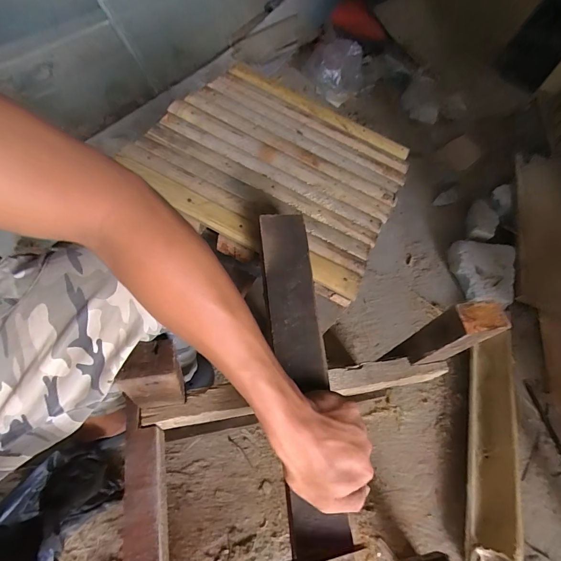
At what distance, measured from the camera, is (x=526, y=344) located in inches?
36.78

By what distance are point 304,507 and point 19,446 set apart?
286 mm

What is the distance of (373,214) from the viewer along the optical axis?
0.530m

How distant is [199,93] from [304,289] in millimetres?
382

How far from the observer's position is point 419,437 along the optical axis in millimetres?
751

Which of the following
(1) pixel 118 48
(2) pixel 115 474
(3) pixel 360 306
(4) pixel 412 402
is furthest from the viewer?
(1) pixel 118 48

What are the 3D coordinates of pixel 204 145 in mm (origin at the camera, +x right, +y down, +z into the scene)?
(-114, -202, 506)

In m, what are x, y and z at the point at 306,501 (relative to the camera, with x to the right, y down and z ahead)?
(0.025, 0.208, 0.318)

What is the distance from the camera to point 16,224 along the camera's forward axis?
21.1 cm

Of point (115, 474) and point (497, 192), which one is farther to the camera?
point (497, 192)

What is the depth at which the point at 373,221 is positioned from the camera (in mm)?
524

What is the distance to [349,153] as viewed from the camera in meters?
0.586

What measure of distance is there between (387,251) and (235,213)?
67.4 cm

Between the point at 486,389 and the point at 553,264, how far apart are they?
49.9 centimetres

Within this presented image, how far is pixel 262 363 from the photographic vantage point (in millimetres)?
286

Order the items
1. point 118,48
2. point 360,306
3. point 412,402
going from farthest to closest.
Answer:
point 118,48 > point 360,306 > point 412,402

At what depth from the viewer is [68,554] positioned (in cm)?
55.7

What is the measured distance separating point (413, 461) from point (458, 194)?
3.003 ft

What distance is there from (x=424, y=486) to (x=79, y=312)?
0.743 metres

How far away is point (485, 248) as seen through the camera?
103.2cm

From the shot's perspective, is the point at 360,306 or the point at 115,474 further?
the point at 360,306

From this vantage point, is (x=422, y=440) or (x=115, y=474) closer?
(x=115, y=474)

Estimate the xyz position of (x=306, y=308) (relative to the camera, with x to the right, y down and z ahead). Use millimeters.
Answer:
(30, 33, 393)
